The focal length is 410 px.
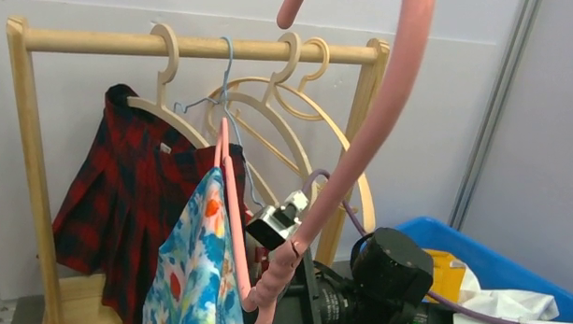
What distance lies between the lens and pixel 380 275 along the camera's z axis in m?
0.389

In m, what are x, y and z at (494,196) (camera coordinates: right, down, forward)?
(0.514, 0.089, 1.052)

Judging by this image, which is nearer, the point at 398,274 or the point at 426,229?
the point at 398,274

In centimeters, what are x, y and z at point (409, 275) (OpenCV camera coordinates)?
(11.2, 10.6, 38.4)

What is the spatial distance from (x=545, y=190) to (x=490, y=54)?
322 millimetres

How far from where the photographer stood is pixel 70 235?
0.654m

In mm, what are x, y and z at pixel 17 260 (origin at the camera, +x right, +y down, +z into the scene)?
(-492, 183, 708)

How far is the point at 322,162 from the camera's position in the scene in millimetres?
890

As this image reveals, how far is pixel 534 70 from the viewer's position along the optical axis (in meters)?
0.919

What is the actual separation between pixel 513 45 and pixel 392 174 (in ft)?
1.285

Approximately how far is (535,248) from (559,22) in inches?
19.51

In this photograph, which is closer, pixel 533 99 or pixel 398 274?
pixel 398 274

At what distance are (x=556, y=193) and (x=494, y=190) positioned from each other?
14.8 cm

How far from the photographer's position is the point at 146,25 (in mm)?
630

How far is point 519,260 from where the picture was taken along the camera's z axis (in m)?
1.010

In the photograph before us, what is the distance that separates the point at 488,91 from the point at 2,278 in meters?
1.086

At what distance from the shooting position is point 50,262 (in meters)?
0.553

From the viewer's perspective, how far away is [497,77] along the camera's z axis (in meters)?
0.965

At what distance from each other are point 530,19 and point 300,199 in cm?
79.3

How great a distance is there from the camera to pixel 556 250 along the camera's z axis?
929 mm
